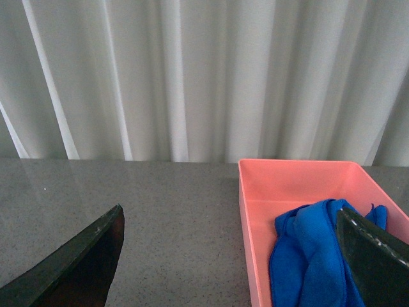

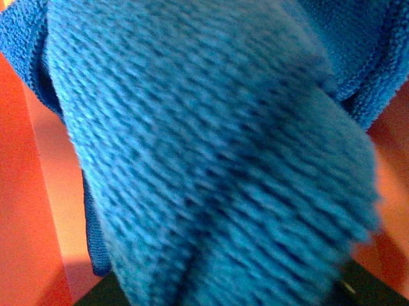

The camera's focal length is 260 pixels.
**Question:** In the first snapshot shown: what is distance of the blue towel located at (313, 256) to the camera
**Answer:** 38.5 cm

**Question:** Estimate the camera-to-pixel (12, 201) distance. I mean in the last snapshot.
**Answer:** 17.3 cm

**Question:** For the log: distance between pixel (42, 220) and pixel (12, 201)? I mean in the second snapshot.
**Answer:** 2.5 cm

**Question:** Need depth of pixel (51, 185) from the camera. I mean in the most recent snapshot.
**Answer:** 19.1 cm

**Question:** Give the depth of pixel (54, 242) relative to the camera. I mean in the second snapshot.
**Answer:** 19.4 cm

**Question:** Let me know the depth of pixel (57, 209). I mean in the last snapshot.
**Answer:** 19.1 cm

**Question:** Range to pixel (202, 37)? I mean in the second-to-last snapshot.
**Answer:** 56.4 cm

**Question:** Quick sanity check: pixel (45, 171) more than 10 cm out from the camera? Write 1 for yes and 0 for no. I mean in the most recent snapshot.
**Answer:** 1

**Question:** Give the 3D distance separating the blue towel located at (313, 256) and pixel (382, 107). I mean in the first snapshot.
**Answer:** 44.1 cm

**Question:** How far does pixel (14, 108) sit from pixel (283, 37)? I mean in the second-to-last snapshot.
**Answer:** 70.3 cm

